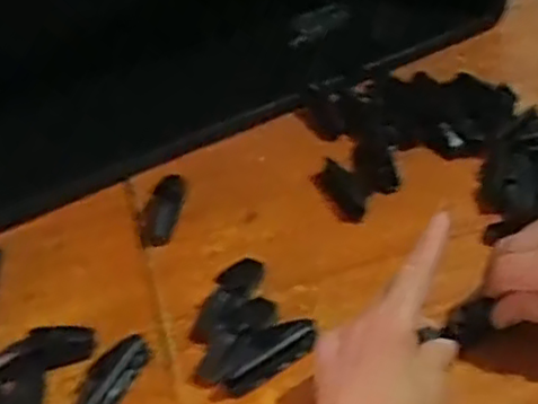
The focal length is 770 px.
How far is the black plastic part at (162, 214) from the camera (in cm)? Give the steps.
Edges: (177, 174), (145, 247)
Real size ~ 6.6 cm
Size in the image = sqrt((177 - 145)**2 + (247 - 174)**2) = 80 px
Distance = focal length * real size / size in the image = 770 * 6.6 / 80 = 63.5 cm
